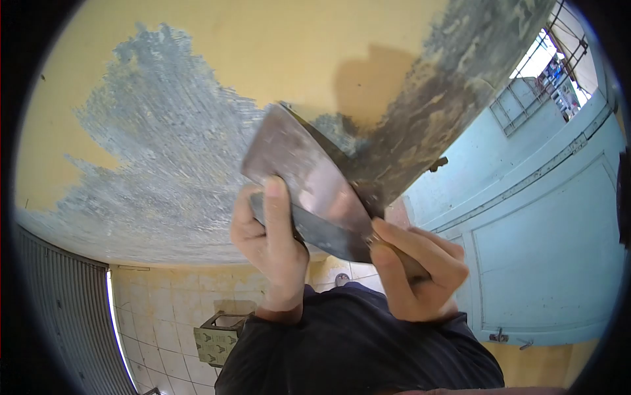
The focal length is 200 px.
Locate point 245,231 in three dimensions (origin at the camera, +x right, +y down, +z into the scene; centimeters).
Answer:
(-7.1, 3.1, 17.4)

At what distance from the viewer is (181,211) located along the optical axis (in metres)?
0.26

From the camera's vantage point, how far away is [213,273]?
1.30 meters

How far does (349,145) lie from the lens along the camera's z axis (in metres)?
0.19

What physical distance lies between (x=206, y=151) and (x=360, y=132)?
13.7cm

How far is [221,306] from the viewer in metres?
1.24

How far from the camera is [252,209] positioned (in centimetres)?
17.4

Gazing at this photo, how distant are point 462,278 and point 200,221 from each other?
1.266ft

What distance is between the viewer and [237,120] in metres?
0.13

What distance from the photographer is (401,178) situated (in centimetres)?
27.9

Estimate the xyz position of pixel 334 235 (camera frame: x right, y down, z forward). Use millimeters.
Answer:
(9, 34, 183)

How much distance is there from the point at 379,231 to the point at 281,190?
0.271 ft

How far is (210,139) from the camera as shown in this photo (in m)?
0.14

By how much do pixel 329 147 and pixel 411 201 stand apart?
6.056ft

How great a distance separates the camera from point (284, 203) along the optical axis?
15.9cm

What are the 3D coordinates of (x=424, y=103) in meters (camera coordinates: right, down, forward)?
(0.083, -0.077, 0.139)
